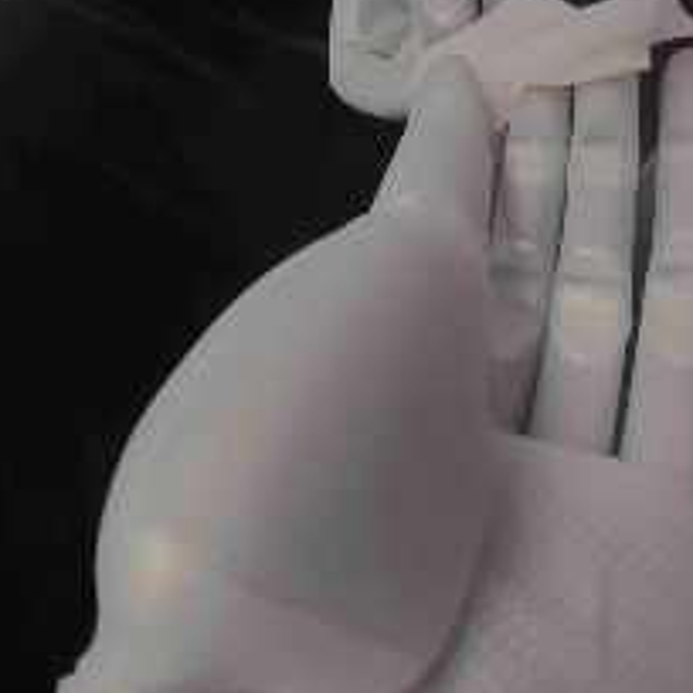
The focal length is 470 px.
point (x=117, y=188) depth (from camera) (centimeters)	96.1
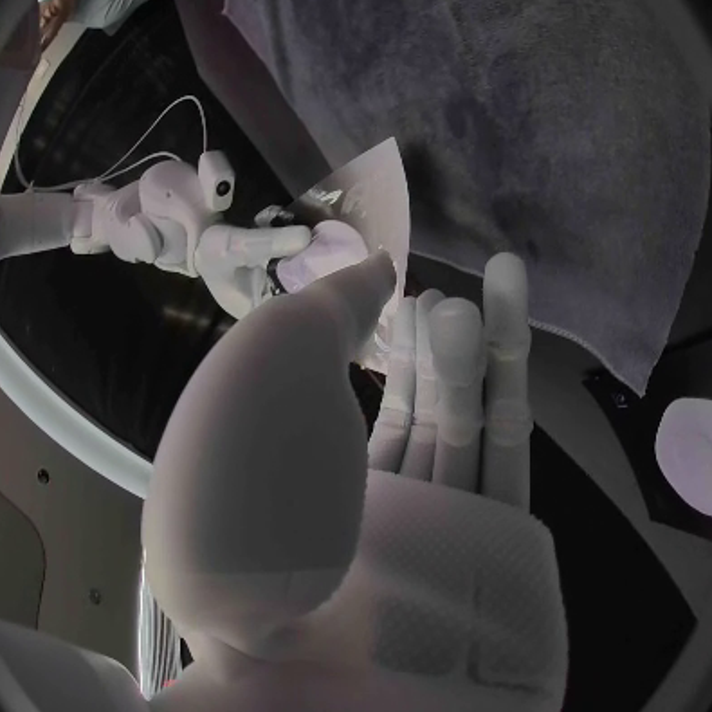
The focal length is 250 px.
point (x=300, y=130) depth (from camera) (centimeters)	26.0
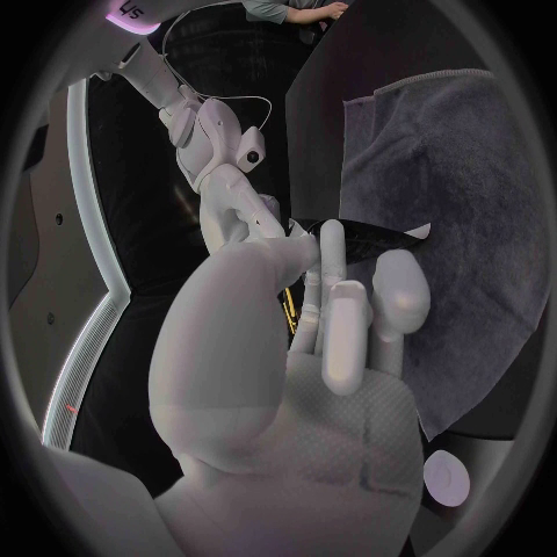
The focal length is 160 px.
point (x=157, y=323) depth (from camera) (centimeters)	100.0
